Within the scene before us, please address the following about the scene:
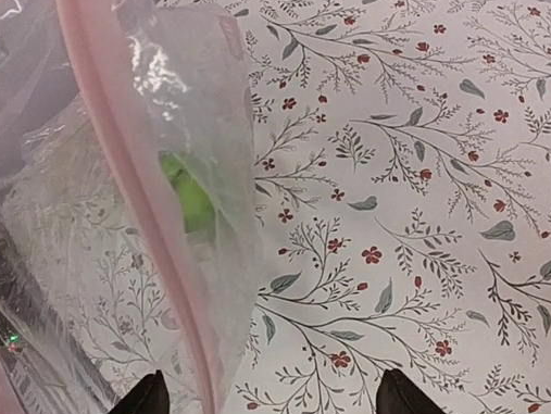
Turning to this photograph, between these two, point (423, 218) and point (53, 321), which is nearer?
point (423, 218)

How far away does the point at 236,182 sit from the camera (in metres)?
0.388

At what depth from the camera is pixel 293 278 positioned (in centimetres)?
33.7

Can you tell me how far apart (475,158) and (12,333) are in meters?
0.615

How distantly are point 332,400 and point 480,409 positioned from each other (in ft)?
0.422

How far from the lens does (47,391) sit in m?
0.371

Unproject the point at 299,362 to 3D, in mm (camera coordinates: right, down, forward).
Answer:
(21, 136, 306)

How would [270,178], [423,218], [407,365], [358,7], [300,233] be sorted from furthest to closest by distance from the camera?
[358,7] → [270,178] → [300,233] → [423,218] → [407,365]

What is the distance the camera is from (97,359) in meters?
0.368

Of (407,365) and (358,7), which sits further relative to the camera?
(358,7)

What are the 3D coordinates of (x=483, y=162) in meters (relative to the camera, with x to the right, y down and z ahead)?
(0.200, -0.042, 0.318)

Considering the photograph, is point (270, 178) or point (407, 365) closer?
point (407, 365)

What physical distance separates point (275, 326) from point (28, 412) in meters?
0.371

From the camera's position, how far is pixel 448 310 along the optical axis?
28.3 cm

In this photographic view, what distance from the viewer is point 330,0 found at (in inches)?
18.13

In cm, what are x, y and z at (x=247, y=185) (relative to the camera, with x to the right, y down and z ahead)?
(-3.0, -2.3, 38.7)

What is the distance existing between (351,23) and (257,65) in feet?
0.447

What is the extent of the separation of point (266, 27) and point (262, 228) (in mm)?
293

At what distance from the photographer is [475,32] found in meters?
0.372

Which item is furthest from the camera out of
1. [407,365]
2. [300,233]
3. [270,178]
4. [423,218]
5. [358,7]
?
[358,7]

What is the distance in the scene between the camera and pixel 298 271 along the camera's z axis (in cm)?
33.9

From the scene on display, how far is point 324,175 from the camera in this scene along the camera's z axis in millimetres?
366

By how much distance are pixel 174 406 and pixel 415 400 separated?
319mm
